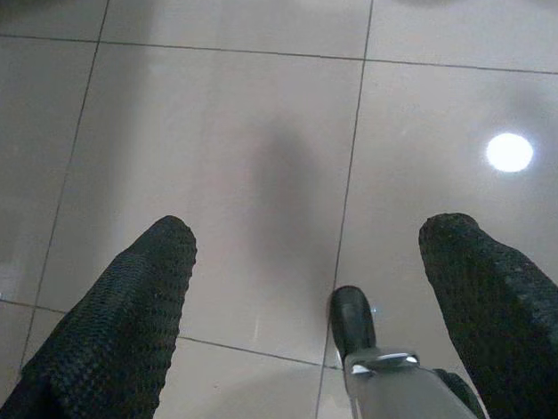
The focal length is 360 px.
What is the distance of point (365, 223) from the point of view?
62.4cm

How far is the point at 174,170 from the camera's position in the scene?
0.69 m

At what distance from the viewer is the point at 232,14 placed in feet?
2.36

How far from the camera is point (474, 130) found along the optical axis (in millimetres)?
621

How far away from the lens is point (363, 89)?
661mm

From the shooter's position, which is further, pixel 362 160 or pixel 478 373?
pixel 362 160

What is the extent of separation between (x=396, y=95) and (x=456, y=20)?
0.18m

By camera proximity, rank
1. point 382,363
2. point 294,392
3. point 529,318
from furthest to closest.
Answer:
1. point 294,392
2. point 382,363
3. point 529,318

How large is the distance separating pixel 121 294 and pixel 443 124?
66.7 centimetres

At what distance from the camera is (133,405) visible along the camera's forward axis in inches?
2.53

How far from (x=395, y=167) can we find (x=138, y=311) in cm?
61.7

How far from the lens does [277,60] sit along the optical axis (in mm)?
693

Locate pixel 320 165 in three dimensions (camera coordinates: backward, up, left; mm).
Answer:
(-650, 79, -74)

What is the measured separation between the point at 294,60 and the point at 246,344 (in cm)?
52.5

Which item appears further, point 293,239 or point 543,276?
point 293,239

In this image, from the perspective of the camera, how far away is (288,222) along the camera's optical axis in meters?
0.64

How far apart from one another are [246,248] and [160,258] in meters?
0.57

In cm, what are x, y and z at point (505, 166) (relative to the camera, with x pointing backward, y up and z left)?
(-60.3, 7.1, -37.8)

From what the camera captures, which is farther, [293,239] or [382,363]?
[293,239]

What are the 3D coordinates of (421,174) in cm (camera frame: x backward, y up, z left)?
(-62.4, 5.9, -24.4)

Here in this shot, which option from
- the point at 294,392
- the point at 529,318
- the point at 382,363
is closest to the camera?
the point at 529,318

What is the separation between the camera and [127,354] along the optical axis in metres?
0.06

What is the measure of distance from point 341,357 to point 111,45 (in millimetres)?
756
